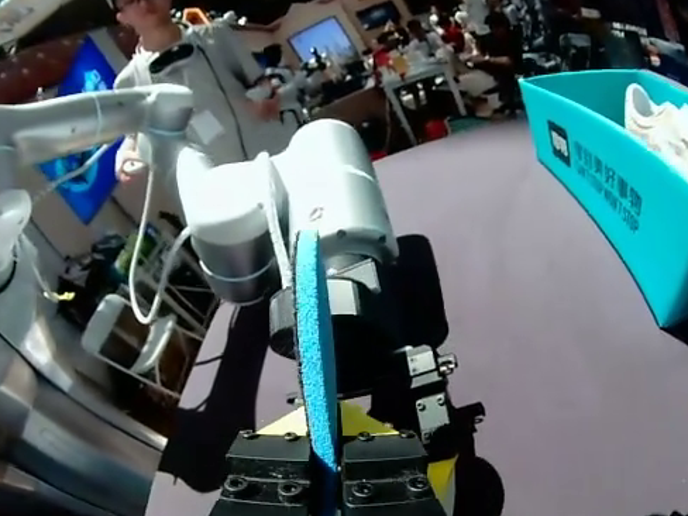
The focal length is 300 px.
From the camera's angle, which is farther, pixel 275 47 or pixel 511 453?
pixel 275 47

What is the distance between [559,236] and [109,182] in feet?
6.312

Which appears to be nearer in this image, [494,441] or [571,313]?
[494,441]

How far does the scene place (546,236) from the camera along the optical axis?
0.988ft

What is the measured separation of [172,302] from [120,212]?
1282mm

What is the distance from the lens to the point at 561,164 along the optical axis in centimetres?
32.3

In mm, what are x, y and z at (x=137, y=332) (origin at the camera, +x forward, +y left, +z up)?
(1547, 1341, -443)

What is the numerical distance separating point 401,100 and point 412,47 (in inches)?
37.28

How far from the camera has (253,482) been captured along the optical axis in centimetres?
6.1

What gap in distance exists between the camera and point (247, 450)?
7.0 centimetres

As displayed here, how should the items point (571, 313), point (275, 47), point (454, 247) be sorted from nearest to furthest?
point (571, 313) < point (454, 247) < point (275, 47)

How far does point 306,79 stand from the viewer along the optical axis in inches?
93.49

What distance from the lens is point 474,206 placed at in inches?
15.98

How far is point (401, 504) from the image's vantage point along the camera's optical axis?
56mm

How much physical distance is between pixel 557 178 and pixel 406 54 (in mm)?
2647

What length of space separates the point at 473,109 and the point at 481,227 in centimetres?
241.2

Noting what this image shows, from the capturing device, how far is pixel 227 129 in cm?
77.7

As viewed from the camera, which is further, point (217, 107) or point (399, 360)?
point (217, 107)

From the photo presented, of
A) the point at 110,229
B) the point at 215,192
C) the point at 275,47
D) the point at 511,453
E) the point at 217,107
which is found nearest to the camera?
the point at 511,453

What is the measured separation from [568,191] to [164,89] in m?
0.683

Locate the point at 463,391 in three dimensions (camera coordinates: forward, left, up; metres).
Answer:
(0.227, -0.106, -0.113)

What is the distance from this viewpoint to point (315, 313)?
0.084 m

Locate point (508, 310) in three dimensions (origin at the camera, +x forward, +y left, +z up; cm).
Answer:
(26.2, -16.5, -4.8)
